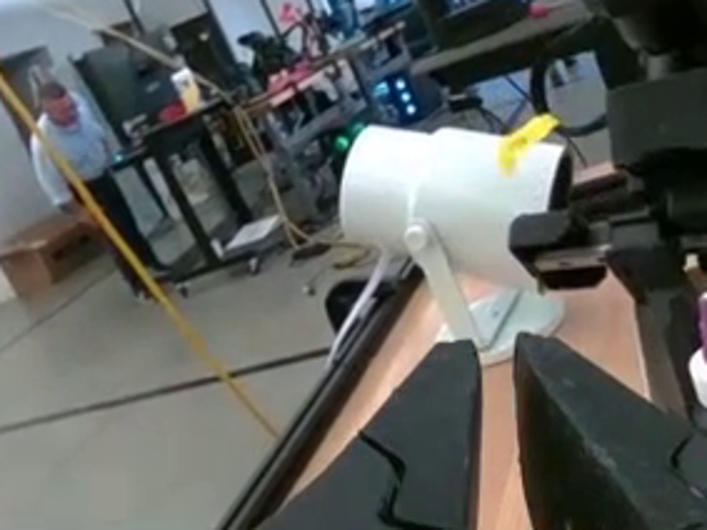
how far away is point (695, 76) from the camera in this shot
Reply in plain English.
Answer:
0.31 meters.
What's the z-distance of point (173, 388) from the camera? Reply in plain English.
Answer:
Roughly 3.29 meters.
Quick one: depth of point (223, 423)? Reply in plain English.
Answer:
It's roughly 2.79 meters from the lens.
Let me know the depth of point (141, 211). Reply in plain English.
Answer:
4.68 meters or so.
